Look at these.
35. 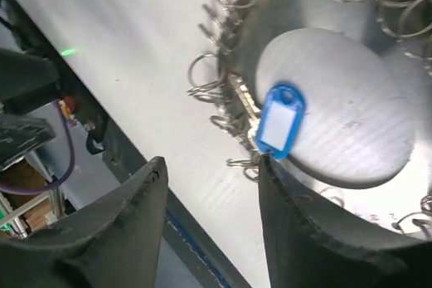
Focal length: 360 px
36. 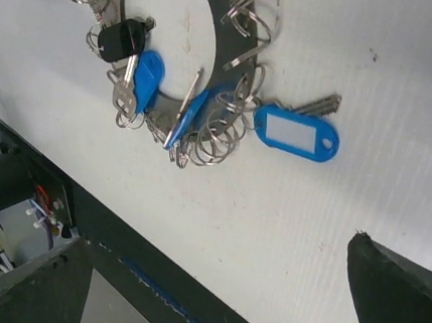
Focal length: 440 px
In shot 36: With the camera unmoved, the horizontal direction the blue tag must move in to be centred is left.
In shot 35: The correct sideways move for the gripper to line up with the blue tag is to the right.
